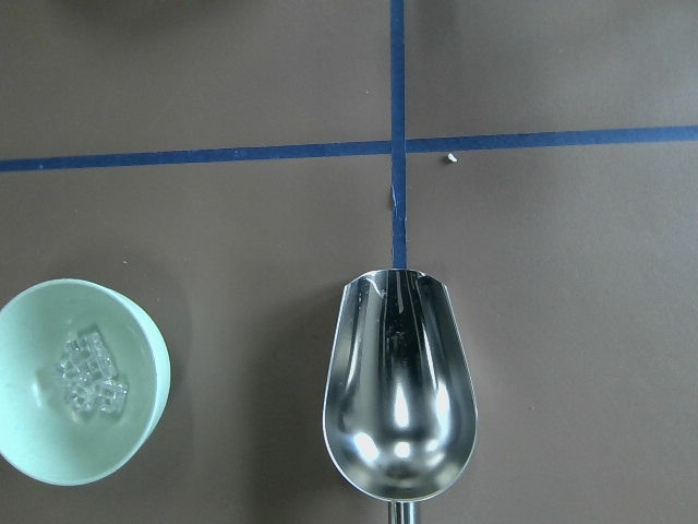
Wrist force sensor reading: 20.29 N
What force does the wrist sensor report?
20.29 N
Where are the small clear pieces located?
Inside the pale green bowl
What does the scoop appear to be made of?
Shiny metal
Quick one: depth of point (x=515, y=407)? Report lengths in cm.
34.9 cm
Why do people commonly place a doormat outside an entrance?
A doormat allows people to wipe dirt and moisture from their shoes before entering.
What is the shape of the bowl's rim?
Round
